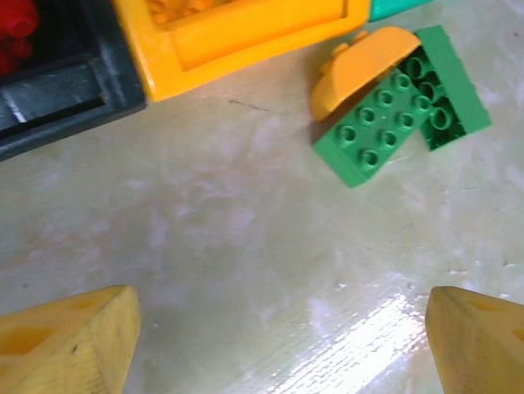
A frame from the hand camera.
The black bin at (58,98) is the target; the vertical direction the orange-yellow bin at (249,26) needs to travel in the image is down.
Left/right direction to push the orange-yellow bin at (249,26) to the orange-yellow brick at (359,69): right.
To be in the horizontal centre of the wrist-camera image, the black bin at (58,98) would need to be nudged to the right.
